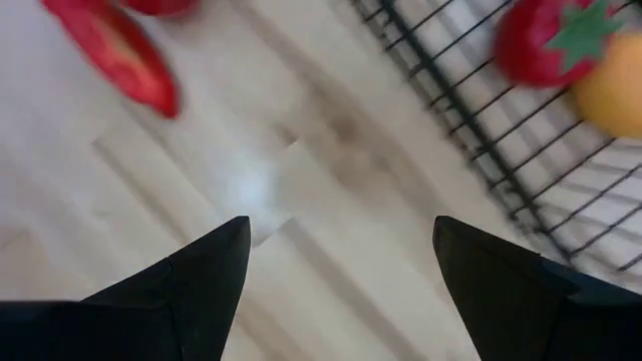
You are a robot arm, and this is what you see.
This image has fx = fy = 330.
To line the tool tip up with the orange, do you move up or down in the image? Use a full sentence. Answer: The gripper, to aim squarely at the orange, must move in the image up.
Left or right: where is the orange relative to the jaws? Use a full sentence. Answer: To grasp the orange, the jaws have to slide right.
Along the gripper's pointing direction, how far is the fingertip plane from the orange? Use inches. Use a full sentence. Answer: Along where the gripper points, the separation between its tips and the orange is 5.0 in.
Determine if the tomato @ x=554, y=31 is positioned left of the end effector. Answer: No
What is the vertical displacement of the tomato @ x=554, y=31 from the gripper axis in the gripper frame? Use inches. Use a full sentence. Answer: Aligning the fingers with the tomato @ x=554, y=31, as seen in the wrist camera, takes a vertical move of 2.8 in up.
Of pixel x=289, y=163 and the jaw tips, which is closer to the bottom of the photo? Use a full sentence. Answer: The jaw tips are closer to the bottom edge than pixel x=289, y=163.
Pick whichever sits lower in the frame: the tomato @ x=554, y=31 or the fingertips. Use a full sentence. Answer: The fingertips are lower in the frame.
